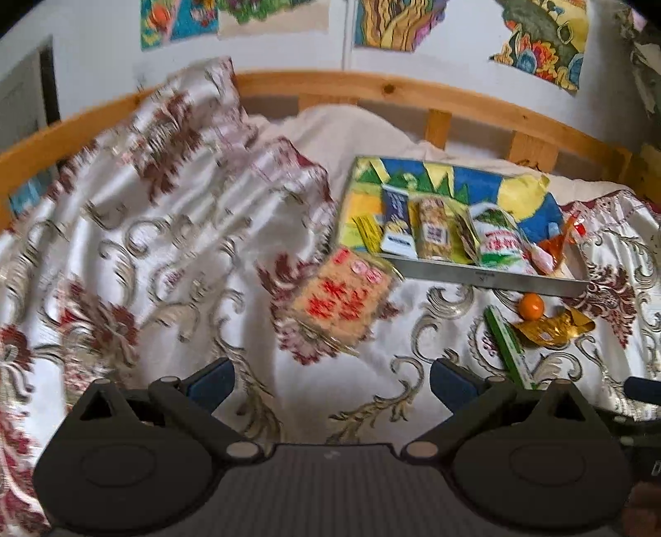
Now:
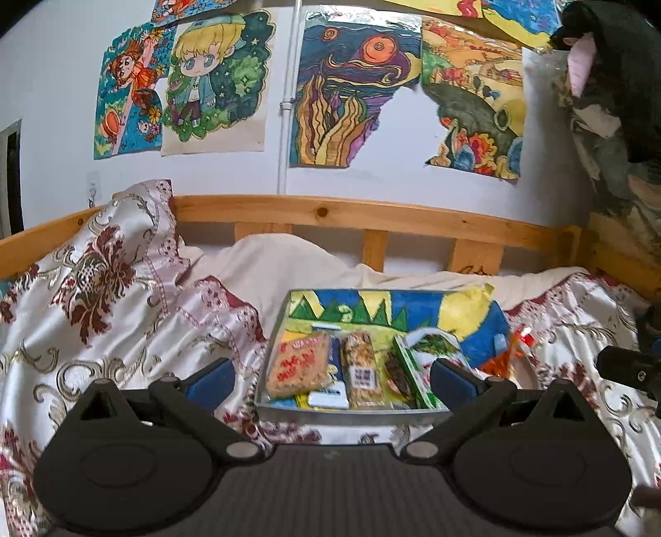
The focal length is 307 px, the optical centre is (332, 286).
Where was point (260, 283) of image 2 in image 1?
[328, 147]
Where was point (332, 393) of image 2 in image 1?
[403, 244]
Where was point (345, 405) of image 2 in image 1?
[414, 256]
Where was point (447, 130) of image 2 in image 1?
[511, 33]
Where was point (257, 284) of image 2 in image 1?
[325, 149]
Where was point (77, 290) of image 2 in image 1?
[149, 149]
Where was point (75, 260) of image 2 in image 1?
[141, 129]
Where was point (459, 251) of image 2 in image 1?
[517, 144]
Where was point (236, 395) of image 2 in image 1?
[307, 246]
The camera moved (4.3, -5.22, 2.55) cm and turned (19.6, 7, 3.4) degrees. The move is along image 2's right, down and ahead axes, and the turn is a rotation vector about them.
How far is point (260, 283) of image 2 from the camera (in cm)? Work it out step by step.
Match in image 1: (328, 147)
Lens distortion: too large to triangulate
Estimated depth ≈ 51.0 cm
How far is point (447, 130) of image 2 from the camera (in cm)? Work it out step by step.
Match in image 1: (511, 33)
Lens distortion: too large to triangulate
Estimated depth ≈ 56.6 cm
